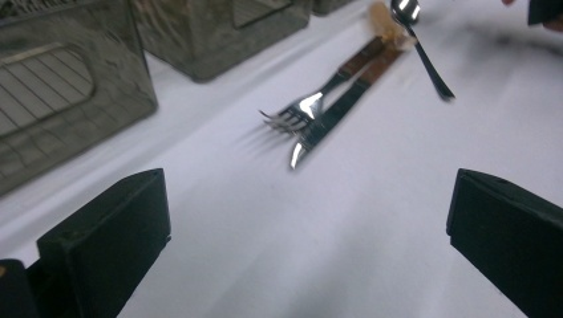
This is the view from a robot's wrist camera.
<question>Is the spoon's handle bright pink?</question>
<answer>No, it's black.</answer>
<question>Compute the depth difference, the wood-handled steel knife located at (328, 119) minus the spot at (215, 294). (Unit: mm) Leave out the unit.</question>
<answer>77</answer>
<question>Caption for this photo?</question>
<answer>A fork, a knife and a spoon lie on a white surface near grey see-through bins.</answer>
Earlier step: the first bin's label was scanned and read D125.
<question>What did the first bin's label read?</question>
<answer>D125</answer>
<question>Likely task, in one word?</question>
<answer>Sorting</answer>
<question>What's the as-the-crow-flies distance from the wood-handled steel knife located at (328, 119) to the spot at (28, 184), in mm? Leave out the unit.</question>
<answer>181</answer>
